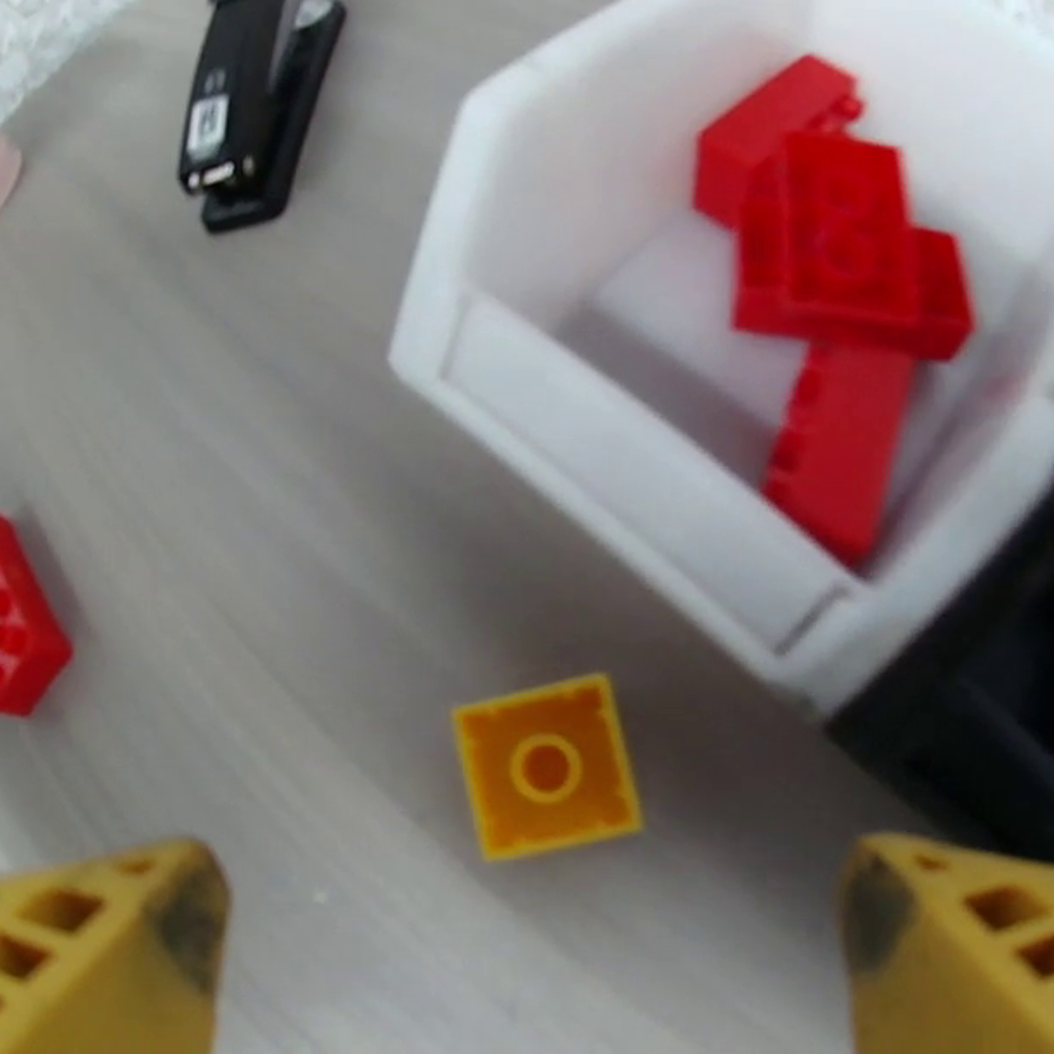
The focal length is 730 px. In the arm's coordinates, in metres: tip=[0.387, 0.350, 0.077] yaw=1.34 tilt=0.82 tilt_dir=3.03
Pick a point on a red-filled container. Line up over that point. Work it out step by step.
Red-filled container: at (581, 408)
Going straight down, the gripper lands at: (585, 848)
Error right in the image ≈ 0.003 m
Error up in the image ≈ 0.084 m
Image right, in the arm's axes = (cos(yaw), sin(yaw)) = (cos(1.34), sin(1.34)) = (0.229, 0.973)
Image up, in the arm's axes = (-sin(yaw), cos(yaw)) = (-0.973, 0.229)
Move = error right · image right + error up · image up = 0.003 · (0.229, 0.973) + 0.084 · (-0.973, 0.229) = (-0.081, 0.022) m
New position = tip + move = (0.387, 0.350) + (-0.081, 0.022) = (0.306, 0.372) m
Length of the move = √((-0.081)² + 0.022²) = 0.084 m
Lined up before moving (within 0.02 m)? 0.084 ≥ 0.02, so no
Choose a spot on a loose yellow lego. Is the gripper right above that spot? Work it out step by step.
Loose yellow lego: at (546, 765)
Going straight down, the gripper lands at: (585, 848)
Error right in the image ≈ -0.007 m
Error up in the image ≈ 0.019 m
Image right, in the arm's axes = (cos(yaw), sin(yaw)) = (cos(1.34), sin(1.34)) = (0.229, 0.973)
Image up, in the arm's axes = (-sin(yaw), cos(yaw)) = (-0.973, 0.229)
Move = error right · image right + error up · image up = -0.007 · (0.229, 0.973) + 0.019 · (-0.973, 0.229) = (-0.020, -0.002) m
New position = tip + move = (0.387, 0.350) + (-0.020, -0.002) = (0.367, 0.348) m
Length of the move = √((-0.020)² + (-0.002)²) = 0.02010 m
Lined up (within 0.02 m)? 0.02010 ≥ 0.02, so no
